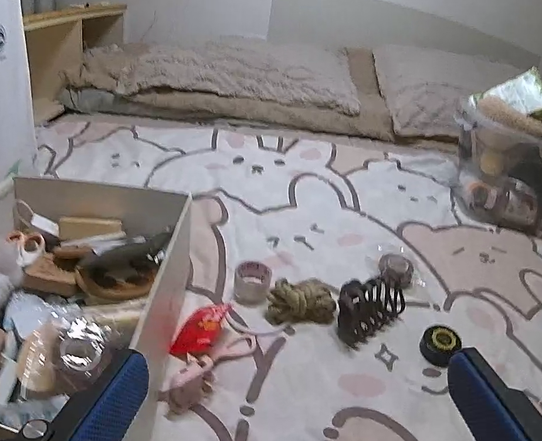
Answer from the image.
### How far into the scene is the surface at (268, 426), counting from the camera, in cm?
28.3 cm.

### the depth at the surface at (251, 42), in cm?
108.1 cm.

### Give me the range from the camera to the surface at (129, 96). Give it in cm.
88.2 cm.

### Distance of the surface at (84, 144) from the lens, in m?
0.729 m.

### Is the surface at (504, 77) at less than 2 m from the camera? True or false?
True.

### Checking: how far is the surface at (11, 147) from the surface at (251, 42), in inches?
33.4 in.

